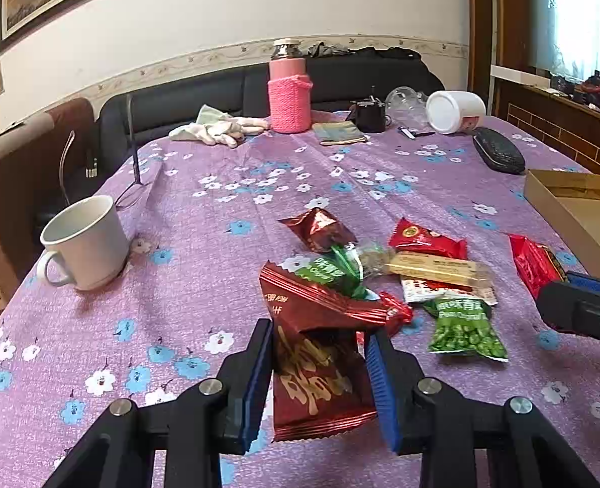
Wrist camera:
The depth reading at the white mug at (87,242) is twenty-two centimetres.
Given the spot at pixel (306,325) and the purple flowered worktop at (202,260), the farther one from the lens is the purple flowered worktop at (202,260).
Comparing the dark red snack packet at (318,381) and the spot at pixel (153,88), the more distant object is the spot at pixel (153,88).
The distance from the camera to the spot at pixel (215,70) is one hundred forty-seven centimetres.
